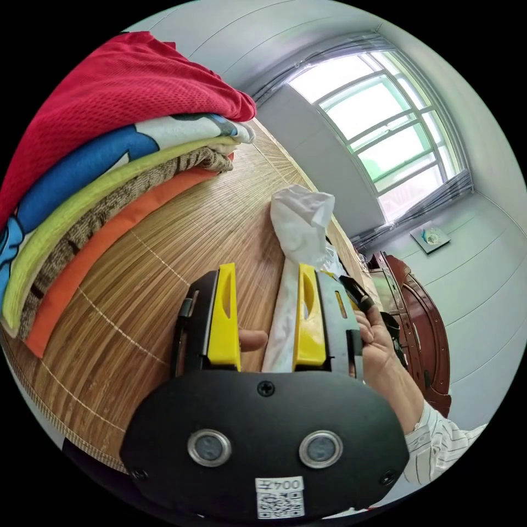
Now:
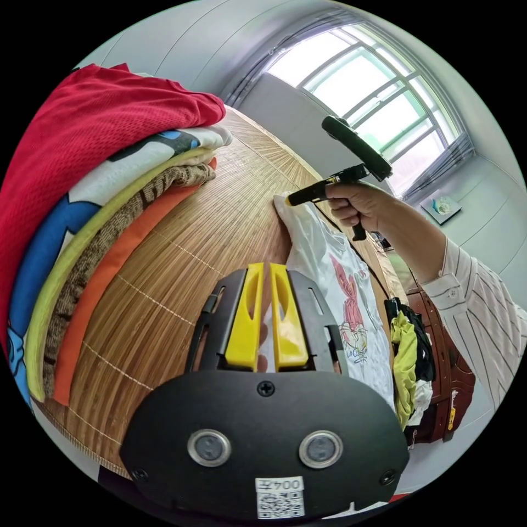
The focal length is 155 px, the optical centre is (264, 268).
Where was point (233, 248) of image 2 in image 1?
[238, 235]
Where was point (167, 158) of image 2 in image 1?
[214, 135]
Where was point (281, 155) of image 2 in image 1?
[286, 165]
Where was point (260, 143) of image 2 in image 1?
[269, 150]
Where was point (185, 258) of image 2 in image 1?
[196, 232]
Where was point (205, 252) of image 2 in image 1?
[214, 232]
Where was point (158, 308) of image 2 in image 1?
[167, 269]
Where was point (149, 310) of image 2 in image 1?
[156, 270]
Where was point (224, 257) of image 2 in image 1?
[229, 241]
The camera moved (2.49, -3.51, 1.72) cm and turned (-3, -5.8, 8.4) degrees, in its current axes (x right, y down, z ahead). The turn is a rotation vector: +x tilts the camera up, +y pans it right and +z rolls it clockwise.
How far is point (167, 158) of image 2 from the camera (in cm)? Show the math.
Same point in image 1: (214, 135)
Lens distortion: too large to triangulate
Depth ≈ 9.3 cm
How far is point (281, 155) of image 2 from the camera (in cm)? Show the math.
Same point in image 1: (286, 165)
Lens distortion: too large to triangulate
Depth ≈ 86.9 cm
